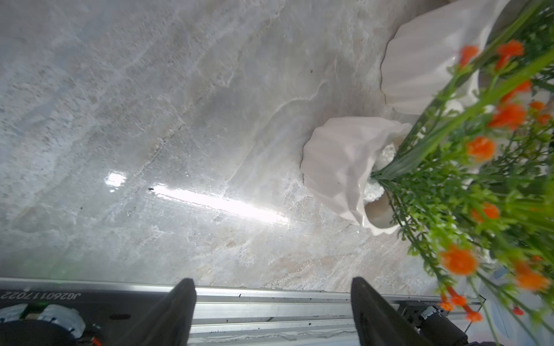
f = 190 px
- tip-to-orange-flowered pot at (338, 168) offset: right by 5 centimetres, up by 2 centimetres, forward by 8 centimetres
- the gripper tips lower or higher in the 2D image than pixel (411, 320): higher
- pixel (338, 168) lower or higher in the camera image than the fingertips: higher
